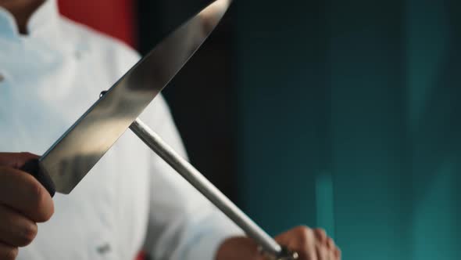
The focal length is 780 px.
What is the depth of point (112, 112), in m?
0.63
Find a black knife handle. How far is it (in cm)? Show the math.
Location: (39, 175)
Opposite edges: (26, 161), (55, 192)
Size in the image = √((55 - 26)² + (192 - 161)²) = 42 px
Physical size ≈ 3.5 cm
Distance from the camera = focal length × physical size / size in the image = 780 × 3.5 / 42 = 65.0 cm
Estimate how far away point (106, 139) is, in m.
0.64
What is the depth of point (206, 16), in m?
0.65
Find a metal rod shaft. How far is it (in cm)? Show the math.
Location: (205, 187)
Opposite edges: (133, 123), (280, 254)
Size in the image = √((280 - 133)² + (254 - 123)²) = 197 px
Physical size ≈ 18.3 cm
Distance from the camera = focal length × physical size / size in the image = 780 × 18.3 / 197 = 72.5 cm
